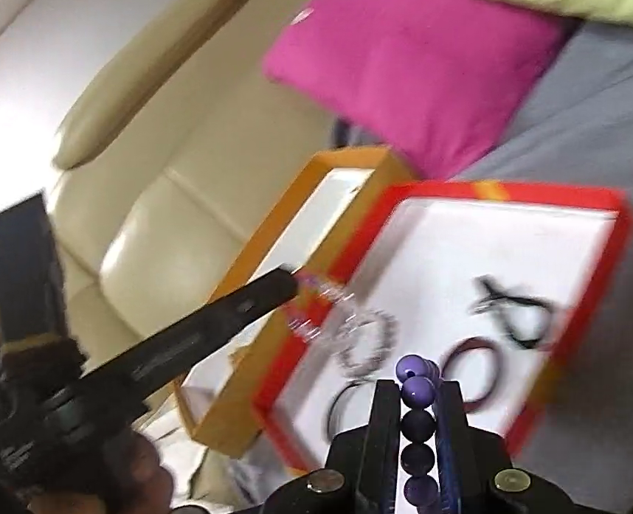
sensor-to-red tray at (618, 234) distance (centimetres) = 22.1
camera depth of the point at (41, 240) (centimetres) = 16.2
foreground pick, the point at (86, 390) vs the point at (88, 63) = point at (86, 390)
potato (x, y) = Potato not found.
